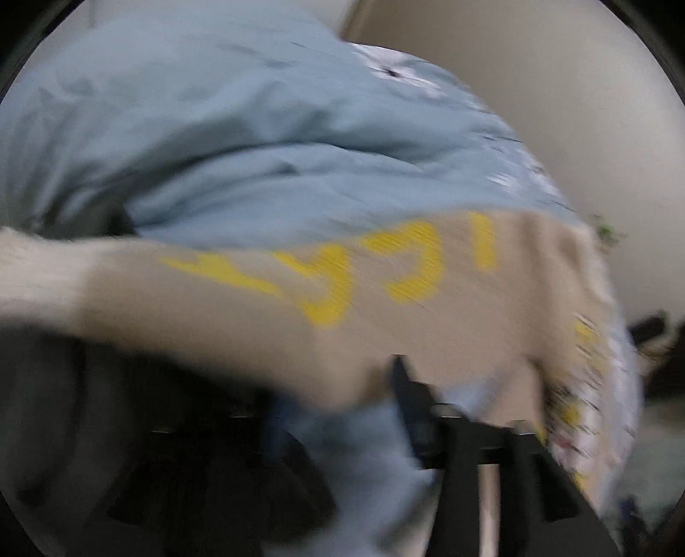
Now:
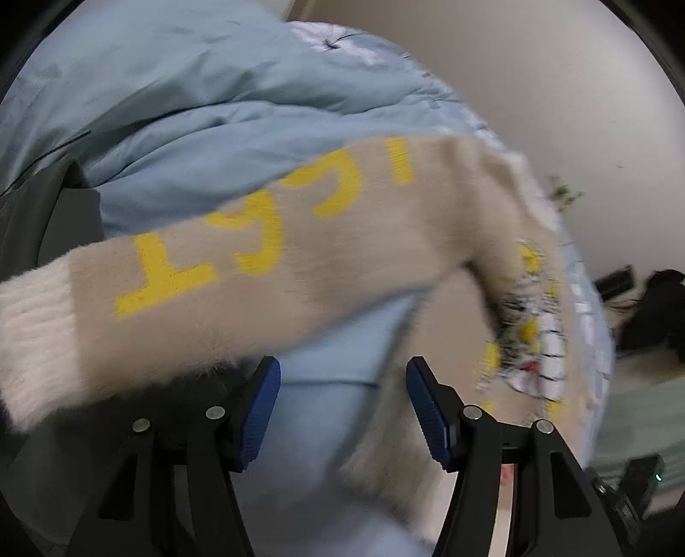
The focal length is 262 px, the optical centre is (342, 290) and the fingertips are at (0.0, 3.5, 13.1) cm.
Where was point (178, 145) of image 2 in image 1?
[241, 195]
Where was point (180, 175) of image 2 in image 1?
[243, 235]
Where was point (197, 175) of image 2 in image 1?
[264, 238]
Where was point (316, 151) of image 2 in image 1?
[399, 219]
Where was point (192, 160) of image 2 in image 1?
[257, 218]
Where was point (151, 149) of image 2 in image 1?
[207, 190]
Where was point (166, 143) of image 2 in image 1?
[225, 186]
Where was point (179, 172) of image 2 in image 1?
[243, 232]
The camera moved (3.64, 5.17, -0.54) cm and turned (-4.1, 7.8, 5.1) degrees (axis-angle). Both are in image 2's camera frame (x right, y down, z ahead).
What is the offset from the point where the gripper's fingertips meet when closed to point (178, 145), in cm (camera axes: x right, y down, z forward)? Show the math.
Same point in image 1: (241, 195)
Lens distortion: too large to triangulate
Depth by eye ≈ 18.4 cm
Right of the camera ≈ -15.6 cm
Down from the camera ≈ -13.7 cm
Offset = (right, down, depth) - fingertips = (-15.6, -13.7, 18.4) - (0.0, 3.5, 13.1) = (-15.6, -17.2, 5.3) cm
Between the fingers? no
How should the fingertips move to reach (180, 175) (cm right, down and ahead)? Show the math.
Same point in image 1: (243, 235)
Lens distortion: too large to triangulate
Depth by eye ≈ 17.8 cm
Right of the camera ≈ -14.0 cm
Down from the camera ≈ -9.9 cm
Offset = (right, down, depth) - fingertips = (-14.0, -9.9, 17.8) - (0.0, 3.5, 13.1) = (-14.0, -13.4, 4.7) cm
Between the fingers? no
